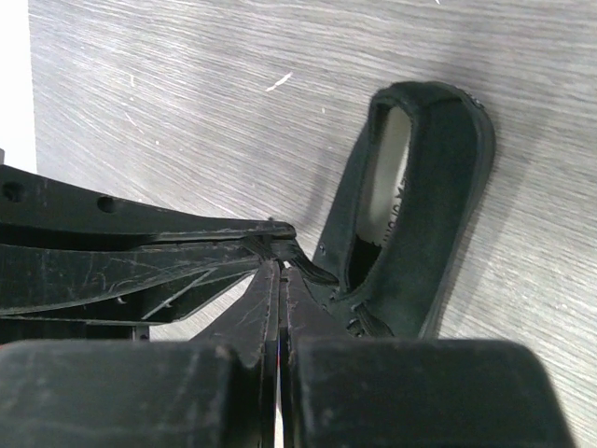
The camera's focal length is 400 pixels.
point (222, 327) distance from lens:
9 centimetres.
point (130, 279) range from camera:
15 centimetres.
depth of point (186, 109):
35 centimetres.
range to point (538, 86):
19 centimetres.
